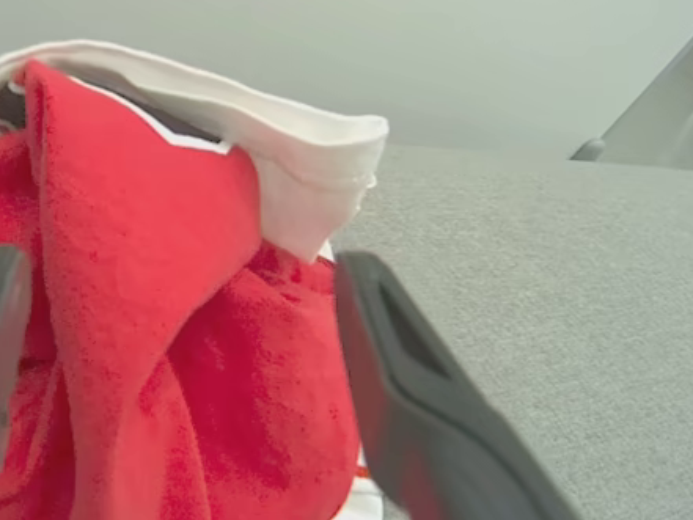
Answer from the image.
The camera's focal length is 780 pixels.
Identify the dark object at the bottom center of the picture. It is a blurry dark gray finger of the gripper.
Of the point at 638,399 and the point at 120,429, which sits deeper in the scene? point at 638,399
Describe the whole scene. A bunched-up heap of soft red fabric with white fabric along its top fills the left side of the view. Dark gray gripper fingers reach in from the left edge and the bottom, and a textured gray surface stretches off to the right beneath a plain pale backdrop.
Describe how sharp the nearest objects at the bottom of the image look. Blurry and out of focus.
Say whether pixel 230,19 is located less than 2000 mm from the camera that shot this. Yep
